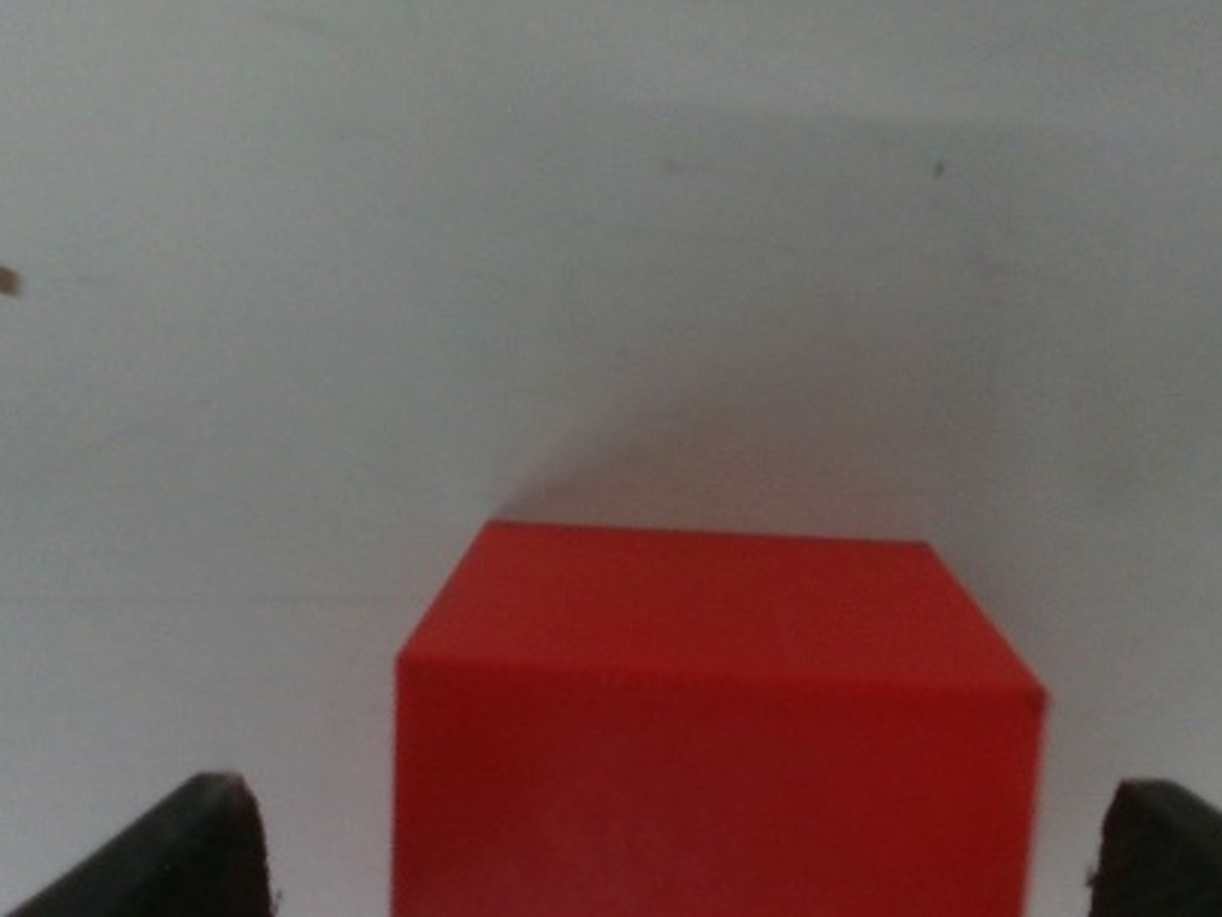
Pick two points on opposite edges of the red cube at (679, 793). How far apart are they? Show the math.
True size ≈ 4.6 cm
Edges: (398, 788), (1033, 800)
Size in pixels = √((1033 - 398)² + (800 - 788)²) = 635 px
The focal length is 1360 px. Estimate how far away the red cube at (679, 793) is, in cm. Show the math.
Depth = focal length · true size / size in pixels = 1360 · 4.6 / 635 = 9.9 cm
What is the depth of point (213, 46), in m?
0.142
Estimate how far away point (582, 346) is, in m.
0.145
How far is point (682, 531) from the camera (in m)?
0.147
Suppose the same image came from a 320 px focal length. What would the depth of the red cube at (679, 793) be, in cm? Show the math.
Depth = focal length · true size / size in pixels = 320 · 4.6 / 635 = 2.3 cm
